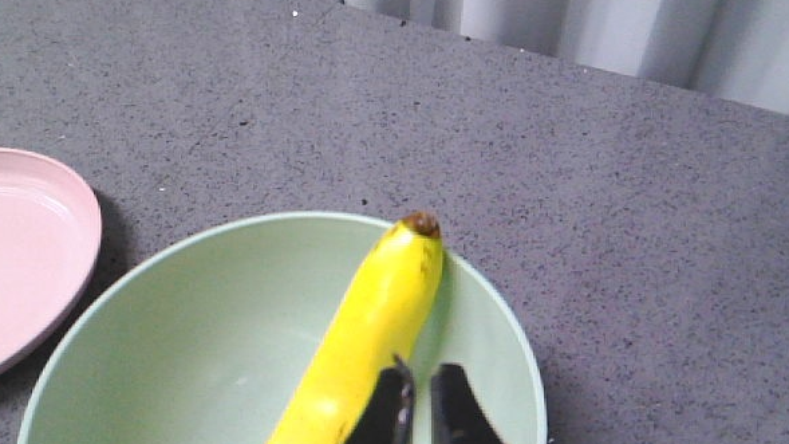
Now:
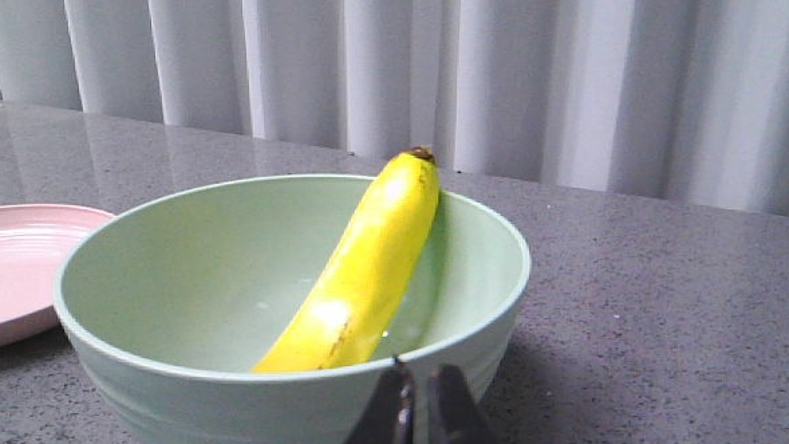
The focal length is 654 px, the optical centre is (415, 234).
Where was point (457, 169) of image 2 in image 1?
[465, 34]
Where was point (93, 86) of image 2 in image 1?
out of view
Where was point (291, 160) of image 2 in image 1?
[269, 14]
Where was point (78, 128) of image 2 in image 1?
out of view
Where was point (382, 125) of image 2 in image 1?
out of view
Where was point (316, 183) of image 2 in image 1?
[300, 221]
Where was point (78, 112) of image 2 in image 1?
out of view
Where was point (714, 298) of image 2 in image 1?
[737, 280]
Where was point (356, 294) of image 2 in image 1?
[351, 397]
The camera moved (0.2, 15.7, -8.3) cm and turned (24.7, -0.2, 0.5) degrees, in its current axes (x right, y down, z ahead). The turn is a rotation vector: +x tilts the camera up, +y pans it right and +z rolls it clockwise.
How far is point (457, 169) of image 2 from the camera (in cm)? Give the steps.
Same point in image 1: (465, 34)
Lens distortion: small
Without the rotation = (465, 34) rotated by (-24.7, 0.2, -0.5) degrees = (465, 322)
Parallax in y = 322 − 169 = 153 px
Pixels from centre = 322 − 234 = 88 px
Depth = (focal length × move down − pixels from centre × move ahead) / parallax = (654 × 15.7 − 88 × (-8.3)) / 153 = (10267.8 − (-730.4)) / 153 = 10998.2 / 153 = 71.9 cm
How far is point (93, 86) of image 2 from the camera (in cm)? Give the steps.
Same point in image 1: out of view, so can't triangulate
Depth ≈ 86.6 cm
